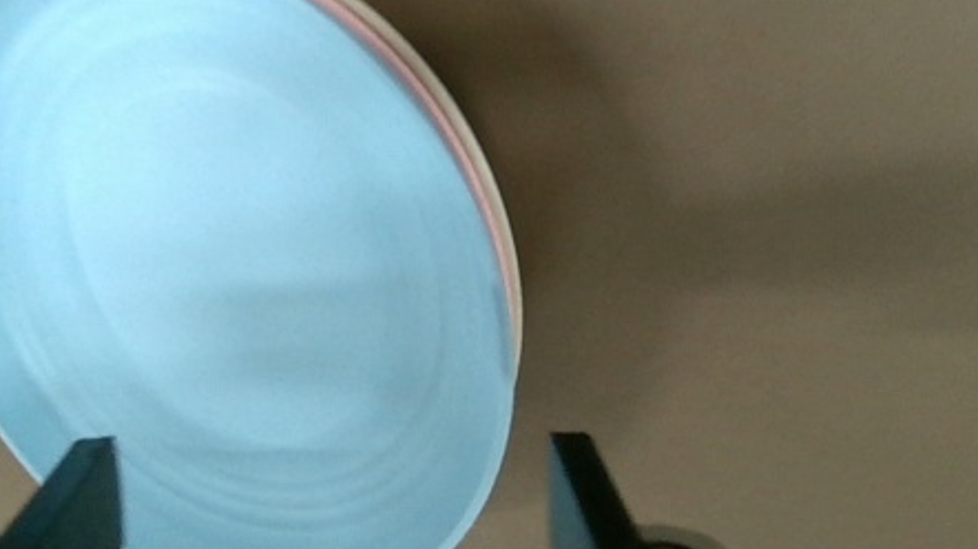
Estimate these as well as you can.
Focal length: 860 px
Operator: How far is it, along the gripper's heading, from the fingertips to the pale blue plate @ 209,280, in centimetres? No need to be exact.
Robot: 10 centimetres
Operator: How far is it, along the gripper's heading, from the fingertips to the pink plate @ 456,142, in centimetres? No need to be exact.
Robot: 5 centimetres
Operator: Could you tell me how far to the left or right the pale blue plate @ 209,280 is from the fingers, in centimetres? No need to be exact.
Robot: 4 centimetres left
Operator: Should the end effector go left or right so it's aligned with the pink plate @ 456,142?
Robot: right
